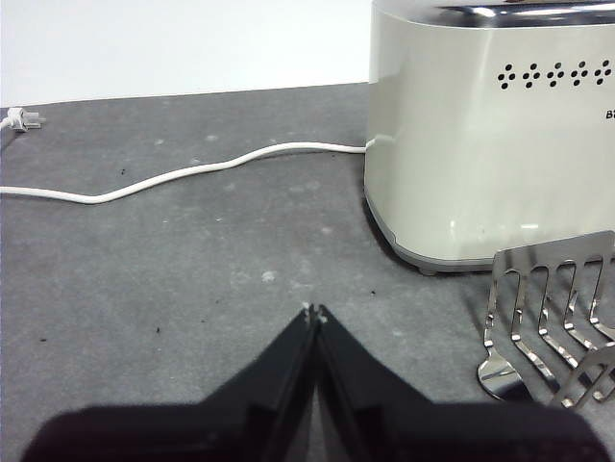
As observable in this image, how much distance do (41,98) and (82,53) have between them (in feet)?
0.33

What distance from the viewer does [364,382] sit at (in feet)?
0.28

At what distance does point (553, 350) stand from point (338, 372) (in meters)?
0.23

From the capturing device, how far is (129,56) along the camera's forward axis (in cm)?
68.0

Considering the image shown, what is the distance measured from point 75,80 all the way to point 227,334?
1.961 ft

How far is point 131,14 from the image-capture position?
649 mm

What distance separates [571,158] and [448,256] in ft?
0.30

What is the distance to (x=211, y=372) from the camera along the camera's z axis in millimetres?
256

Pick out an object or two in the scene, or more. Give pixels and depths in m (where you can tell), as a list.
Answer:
- toaster (480,134): 0.246 m
- plug (21,118): 0.592 m
- white power cord (183,170)

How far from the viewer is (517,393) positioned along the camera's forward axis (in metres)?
0.24

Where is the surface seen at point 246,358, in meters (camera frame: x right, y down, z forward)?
(-0.041, 0.076, 0.263)

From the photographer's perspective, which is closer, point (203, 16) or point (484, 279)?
point (484, 279)

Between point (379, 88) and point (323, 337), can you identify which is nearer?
point (323, 337)

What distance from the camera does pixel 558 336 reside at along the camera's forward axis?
0.27 meters

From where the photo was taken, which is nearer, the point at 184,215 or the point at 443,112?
the point at 443,112

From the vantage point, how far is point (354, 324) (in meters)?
0.28

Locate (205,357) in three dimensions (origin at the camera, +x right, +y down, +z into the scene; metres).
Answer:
(-0.066, 0.076, 0.265)

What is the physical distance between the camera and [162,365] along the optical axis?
262 mm
